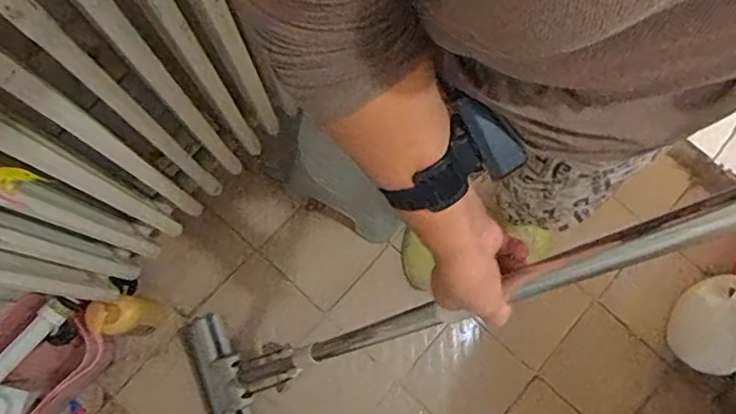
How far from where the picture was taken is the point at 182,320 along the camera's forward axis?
1207 millimetres

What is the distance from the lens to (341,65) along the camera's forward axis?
1.088 feet

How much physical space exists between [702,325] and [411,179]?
901 mm

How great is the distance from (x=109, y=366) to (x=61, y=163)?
592 mm

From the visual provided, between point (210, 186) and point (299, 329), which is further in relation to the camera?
point (299, 329)

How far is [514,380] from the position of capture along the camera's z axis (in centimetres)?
121.3

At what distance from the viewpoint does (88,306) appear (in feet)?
3.225

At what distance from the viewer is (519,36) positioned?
0.939 feet

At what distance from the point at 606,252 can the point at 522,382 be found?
0.878 m

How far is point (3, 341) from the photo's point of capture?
1083 mm

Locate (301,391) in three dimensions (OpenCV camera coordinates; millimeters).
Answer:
(-130, 362, 1152)

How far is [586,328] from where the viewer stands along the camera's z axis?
1.217m

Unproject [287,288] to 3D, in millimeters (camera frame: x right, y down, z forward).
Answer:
(-170, 172, 1245)

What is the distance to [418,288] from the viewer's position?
1205mm

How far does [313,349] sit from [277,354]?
19.4 centimetres

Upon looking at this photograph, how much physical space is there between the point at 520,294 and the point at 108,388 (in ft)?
3.266

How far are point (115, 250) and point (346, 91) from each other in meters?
0.744

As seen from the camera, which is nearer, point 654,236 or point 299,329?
point 654,236

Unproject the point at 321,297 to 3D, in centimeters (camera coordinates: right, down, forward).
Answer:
(-9.7, 19.1, 123.9)

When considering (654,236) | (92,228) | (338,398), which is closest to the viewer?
(654,236)

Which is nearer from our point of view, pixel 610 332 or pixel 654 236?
pixel 654 236

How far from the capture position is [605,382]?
1.205m

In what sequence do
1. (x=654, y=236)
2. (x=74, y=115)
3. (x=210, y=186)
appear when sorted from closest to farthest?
(x=654, y=236) < (x=74, y=115) < (x=210, y=186)
